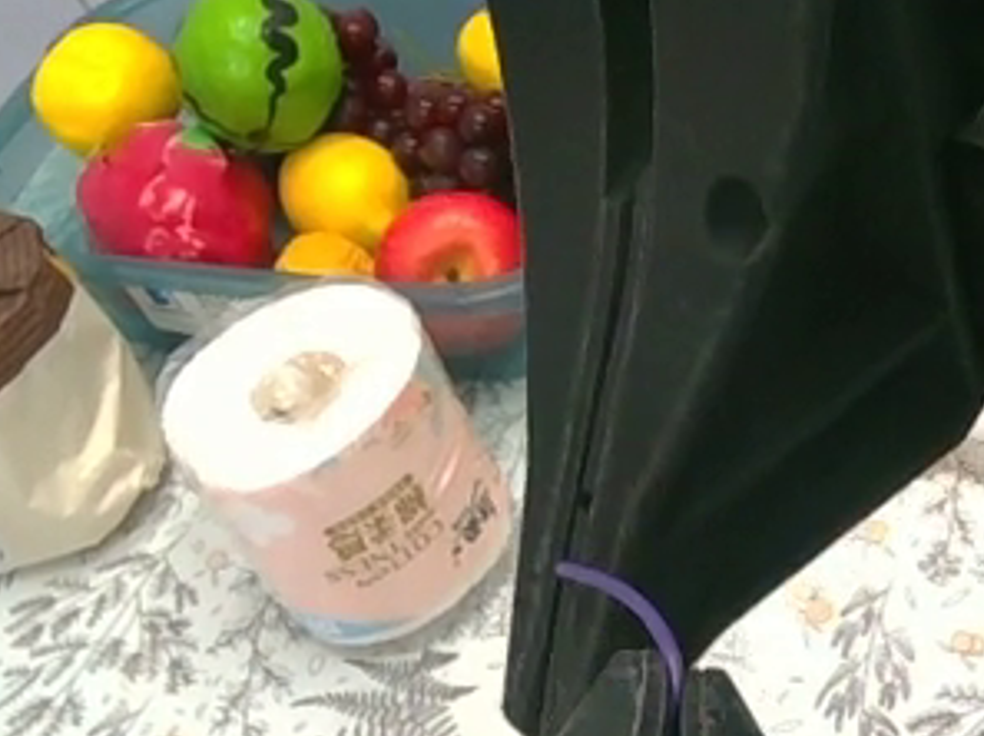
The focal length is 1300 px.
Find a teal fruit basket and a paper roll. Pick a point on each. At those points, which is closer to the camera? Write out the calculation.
Teal fruit basket: at (8, 170), depth ≈ 67.3 cm
Paper roll: at (319, 429), depth ≈ 48.1 cm
Depths: 48.1 < 67.3
Answer: paper roll
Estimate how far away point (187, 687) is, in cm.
55.4
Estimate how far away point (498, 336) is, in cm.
60.3
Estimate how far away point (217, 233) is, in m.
0.623
